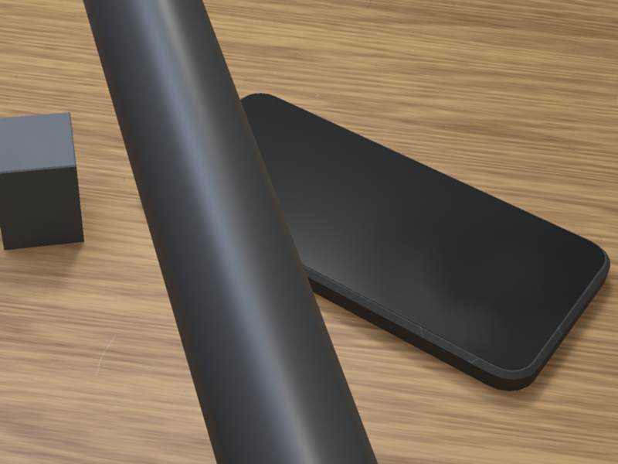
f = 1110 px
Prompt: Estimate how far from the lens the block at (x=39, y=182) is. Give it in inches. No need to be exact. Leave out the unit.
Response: 13

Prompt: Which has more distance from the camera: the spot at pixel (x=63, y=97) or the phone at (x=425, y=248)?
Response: spot at pixel (x=63, y=97)

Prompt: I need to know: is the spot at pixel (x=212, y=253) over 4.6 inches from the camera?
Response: Yes.

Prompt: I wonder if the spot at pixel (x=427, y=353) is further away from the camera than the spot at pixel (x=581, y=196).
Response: No.

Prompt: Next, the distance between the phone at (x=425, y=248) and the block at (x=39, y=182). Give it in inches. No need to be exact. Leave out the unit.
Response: 5

